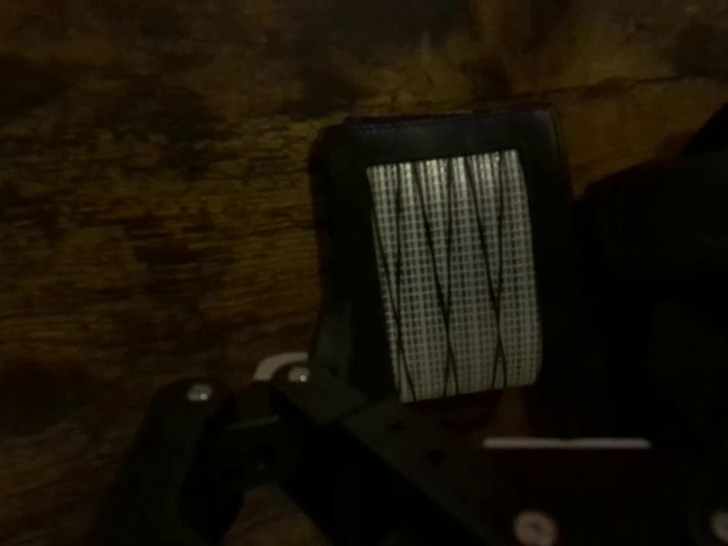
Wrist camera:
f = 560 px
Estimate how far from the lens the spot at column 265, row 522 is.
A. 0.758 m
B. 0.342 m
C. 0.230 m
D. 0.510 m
C. 0.230 m
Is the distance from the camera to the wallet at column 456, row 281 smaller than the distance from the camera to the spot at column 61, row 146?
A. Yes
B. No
B. No
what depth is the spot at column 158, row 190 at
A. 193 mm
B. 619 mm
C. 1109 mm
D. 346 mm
A. 193 mm
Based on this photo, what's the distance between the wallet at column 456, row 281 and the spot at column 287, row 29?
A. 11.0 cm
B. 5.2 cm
A. 11.0 cm
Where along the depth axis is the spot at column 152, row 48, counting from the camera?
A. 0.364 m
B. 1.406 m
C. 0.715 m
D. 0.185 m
D. 0.185 m
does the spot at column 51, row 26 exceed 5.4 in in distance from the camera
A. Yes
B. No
A. Yes
